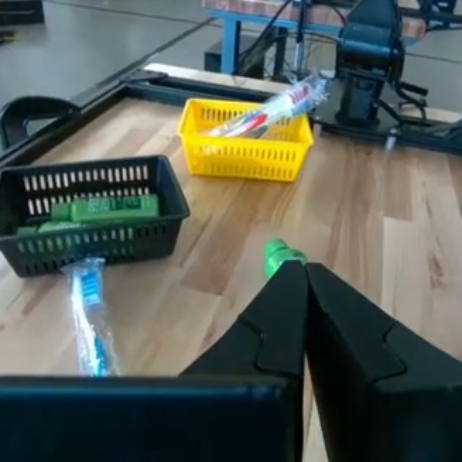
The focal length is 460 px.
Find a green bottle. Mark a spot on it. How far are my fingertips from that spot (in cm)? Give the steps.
Where the fingertips would meet: at (302, 291), depth ≈ 11.0 cm
Green bottle: at (98, 209), depth ≈ 42.8 cm
Forward = object depth - fingertip depth = 42.8 - 11.0 = 31.8 cm
Right of the fingertips ≈ -16.2 cm
Down from the fingertips ≈ -2.1 cm
Distance = √(forward² + right² + down²) = √(31.8² + (-16.2)² + (-2.1)²) = 35.8 cm
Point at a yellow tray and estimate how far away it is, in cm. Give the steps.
Pixel: (233, 157)
Edges: (179, 135), (310, 145)
Apparent span = √((310 - 179)² + (145 - 135)²) = 131 px
Actual span ≈ 14.7 cm
Depth = focal length · actual span / apparent span = 460 · 14.7 / 131 = 51.6 cm
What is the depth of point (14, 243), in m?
0.348
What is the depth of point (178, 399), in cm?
3.4
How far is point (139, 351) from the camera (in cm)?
33.1
